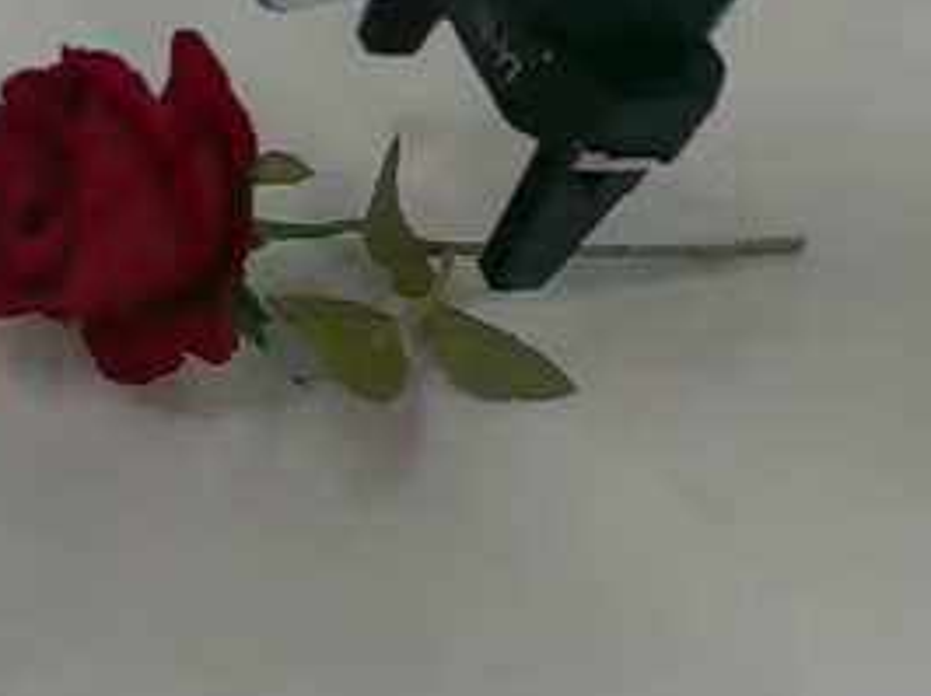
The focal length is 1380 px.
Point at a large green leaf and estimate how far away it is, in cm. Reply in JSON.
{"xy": [386, 236], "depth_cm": 40.9}
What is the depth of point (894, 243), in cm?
55.9
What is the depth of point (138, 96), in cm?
35.8
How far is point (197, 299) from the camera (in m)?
0.368
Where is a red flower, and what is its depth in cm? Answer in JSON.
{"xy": [89, 197], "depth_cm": 34.2}
